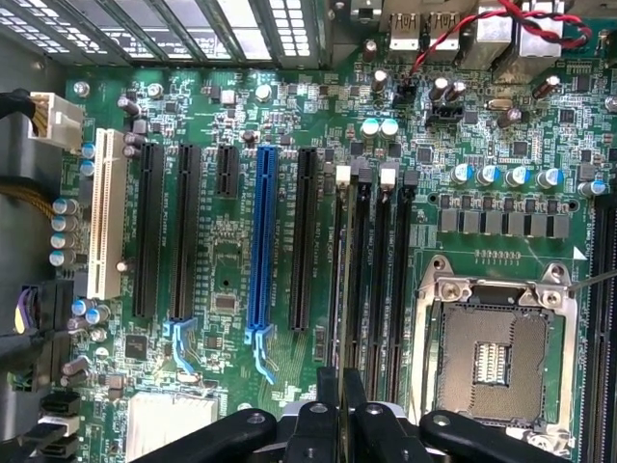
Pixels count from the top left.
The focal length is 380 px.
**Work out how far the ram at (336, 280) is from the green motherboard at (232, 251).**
56 mm

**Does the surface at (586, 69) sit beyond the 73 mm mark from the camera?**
yes

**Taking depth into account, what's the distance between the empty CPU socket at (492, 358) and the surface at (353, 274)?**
79 mm

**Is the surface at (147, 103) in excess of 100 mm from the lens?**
yes

